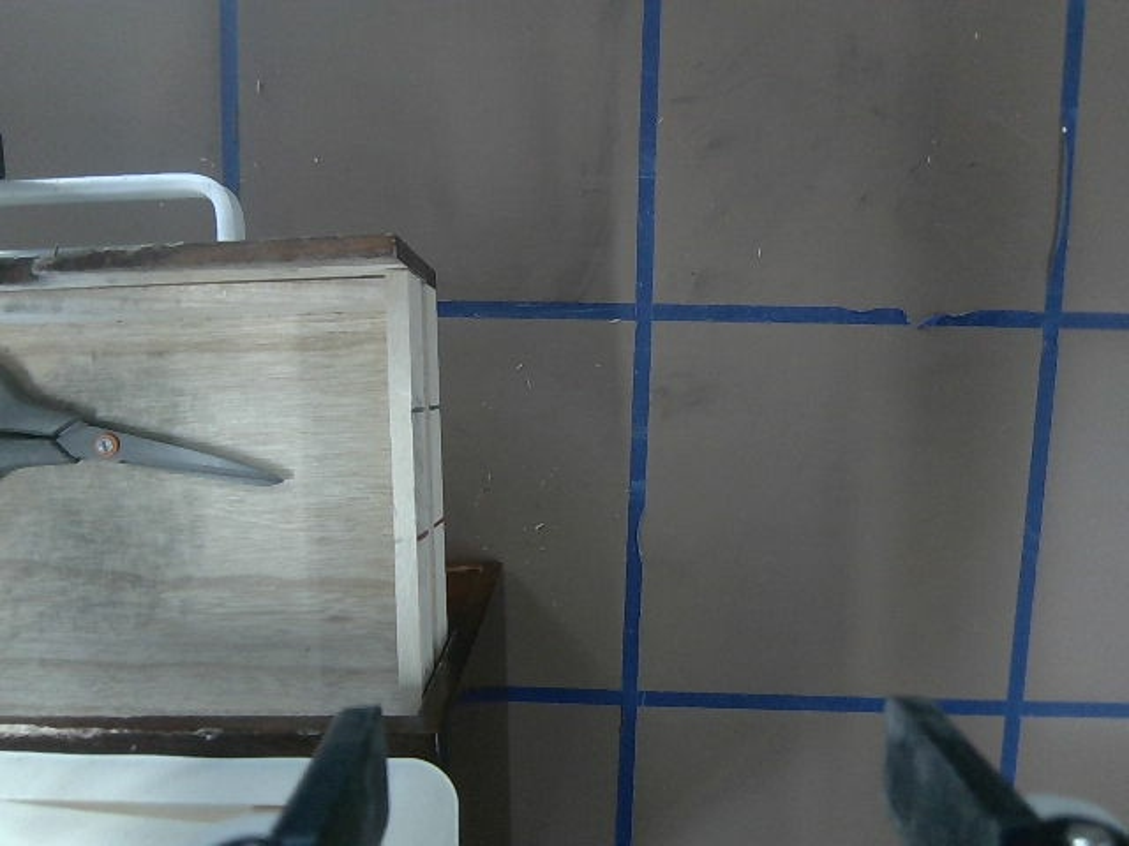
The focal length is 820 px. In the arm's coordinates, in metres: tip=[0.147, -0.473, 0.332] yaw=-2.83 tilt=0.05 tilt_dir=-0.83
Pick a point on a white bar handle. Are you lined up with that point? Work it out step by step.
White bar handle: at (131, 185)
Where the gripper would land: (604, 486)
Error right in the picture ≈ -0.196 m
Error up in the picture ≈ 0.151 m
Picture right, in the arm's axes = (cos(yaw), sin(yaw)) = (cos(-2.83), sin(-2.83)) = (-0.952, -0.307)
Picture up, in the arm's axes = (-sin(yaw), cos(yaw)) = (0.307, -0.952)
Move = error right * picture right + error up * picture up = -0.196 * (-0.952, -0.307) + 0.151 * (0.307, -0.952) = (0.233, -0.084) m
Goal = tip + move = (0.147, -0.473) + (0.233, -0.084) = (0.380, -0.557) m
Distance to move = sqrt(0.233^2 + (-0.084)^2) = 0.248 m
Lined up (within 0.02 m)? 0.248 >= 0.02, so no
